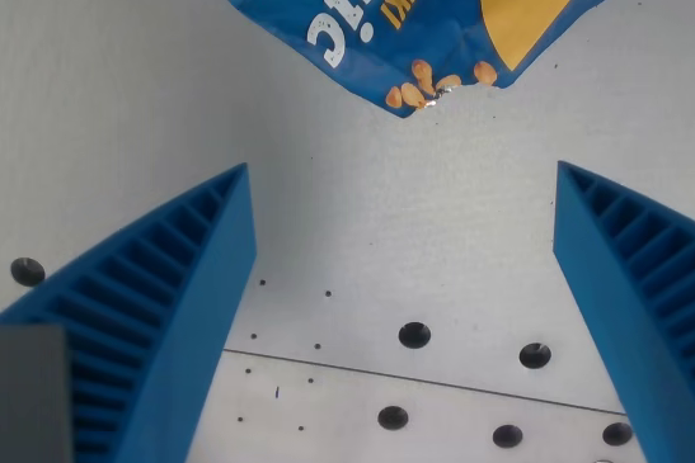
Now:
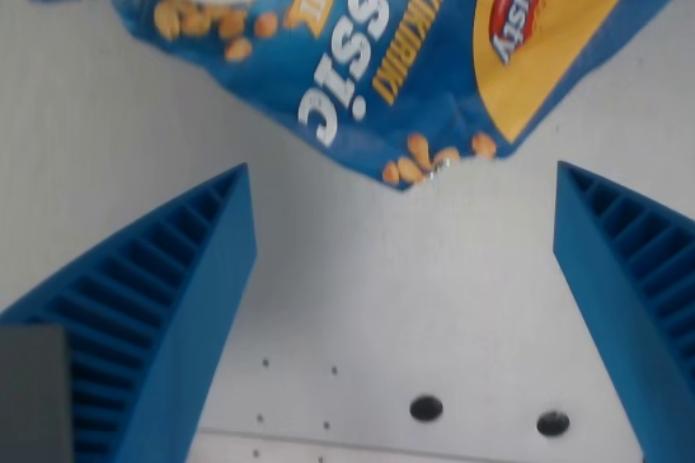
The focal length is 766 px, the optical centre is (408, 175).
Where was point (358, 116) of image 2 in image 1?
[366, 40]
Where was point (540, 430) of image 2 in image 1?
[522, 361]
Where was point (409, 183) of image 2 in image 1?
[412, 108]
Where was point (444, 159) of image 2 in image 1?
[446, 86]
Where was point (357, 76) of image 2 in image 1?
[366, 2]
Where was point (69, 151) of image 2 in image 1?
[82, 65]
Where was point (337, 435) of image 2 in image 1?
[327, 358]
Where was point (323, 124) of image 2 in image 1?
[331, 47]
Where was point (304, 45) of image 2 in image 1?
out of view
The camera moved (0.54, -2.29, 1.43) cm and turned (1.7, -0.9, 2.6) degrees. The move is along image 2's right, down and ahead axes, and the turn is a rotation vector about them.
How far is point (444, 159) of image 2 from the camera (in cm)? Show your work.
Match in image 1: (446, 86)
Lens distortion: small
Corrected for the turn = (446, 86) rotated by (-1.7, 0.9, -2.6) degrees = (454, 107)
Disparity in y = 107 − 159 = -52 px
Pixels from centre = 107 − 175 = -68 px
Depth = (focal length × move down − pixels from centre × move ahead) / disparity = (766 × (-2.29) − (-68) × 1.43) / (-52) = (-1754.14 − (-97.24)) / (-52) = -1656.9 / (-52) = 31.9 cm
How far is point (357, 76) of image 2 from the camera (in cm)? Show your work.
Match in image 1: (366, 2)
Lens distortion: small
Corrected for the turn = (366, 2) rotated by (-1.7, 0.9, -2.6) degrees = (371, 28)
Disparity in y = 28 − 76 = -48 px
Pixels from centre = 28 − 175 = -147 px
Depth = (focal length × move down − pixels from centre × move ahead) / disparity = (766 × (-2.29) − (-147) × 1.43) / (-48) = (-1754.14 − (-210.21)) / (-48) = -1543.93 / (-48) = 32.2 cm
